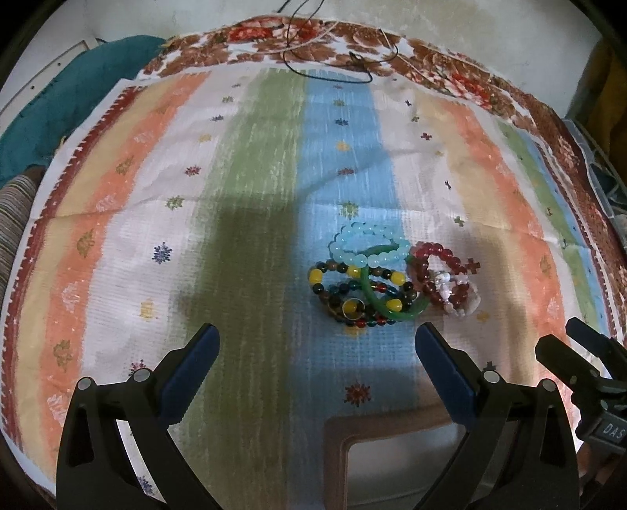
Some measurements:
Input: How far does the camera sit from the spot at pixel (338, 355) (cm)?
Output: about 18.4 centimetres
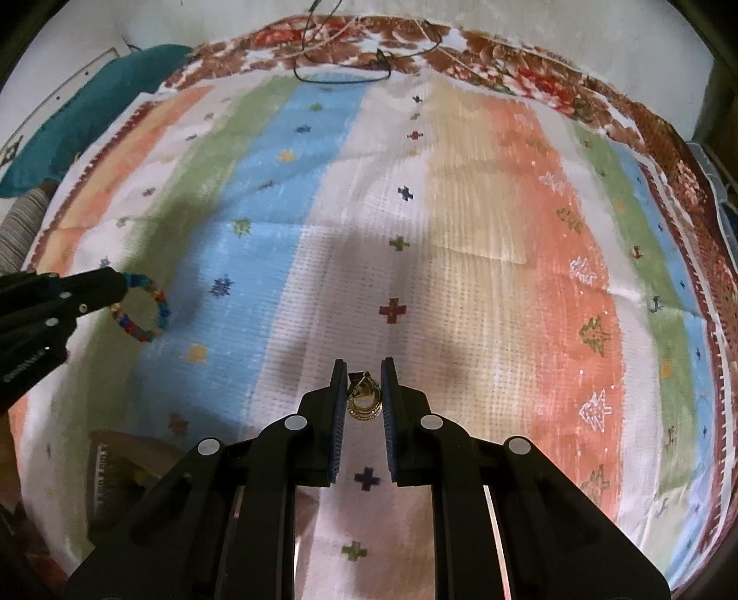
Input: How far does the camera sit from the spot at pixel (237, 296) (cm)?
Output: about 20.5 centimetres
